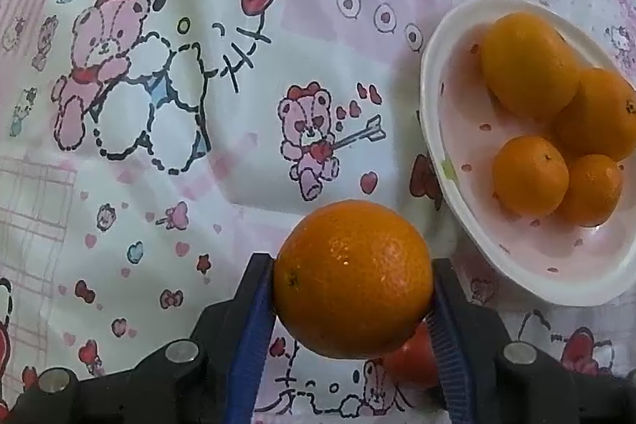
Left or right: which way does the plate near (x=563, y=265) travel to reach the red tomato near (x=411, y=365) in this shot?
A. right
B. left

B.

Relative to the tangerine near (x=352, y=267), tell me if the plate near (x=563, y=265) is right or left in the image.
A. left
B. right

B.

Check this for me: is the tangerine wider than 8.8 centimetres?
A. No
B. Yes

A.

To head to the tangerine, should the red tomato near (x=411, y=365) move down or up in the image?
A. up
B. down

A.

Up or down: where is the red tomato near (x=411, y=365) in the image relative to the plate near (x=563, y=265)?
A. up
B. down

B.

i need to know: does the red tomato near (x=411, y=365) go farther from the camera or closer to the camera when it's moved to the tangerine?
A. farther
B. closer

B.

If someone dragged the plate near (x=563, y=265) to the tangerine, would that drag bring the object closer to the camera or farther from it?
A. closer
B. farther

A.

